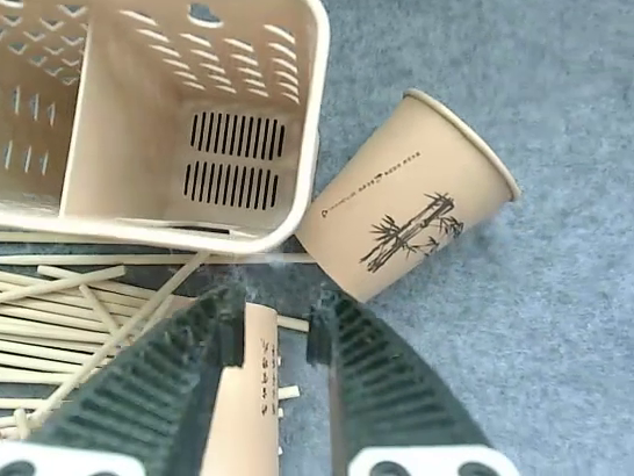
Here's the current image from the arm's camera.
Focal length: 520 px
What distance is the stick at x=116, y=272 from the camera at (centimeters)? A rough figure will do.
It's 30cm away.
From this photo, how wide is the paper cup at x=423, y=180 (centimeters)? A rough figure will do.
Roughly 6cm.
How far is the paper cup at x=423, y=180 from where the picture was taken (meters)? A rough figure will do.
Depth: 0.23m.
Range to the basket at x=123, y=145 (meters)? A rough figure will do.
About 0.22m from the camera.
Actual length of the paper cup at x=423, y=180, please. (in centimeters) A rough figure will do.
Roughly 9cm at its longest.
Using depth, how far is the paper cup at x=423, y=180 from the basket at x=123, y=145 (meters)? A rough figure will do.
Just about 0.13m.
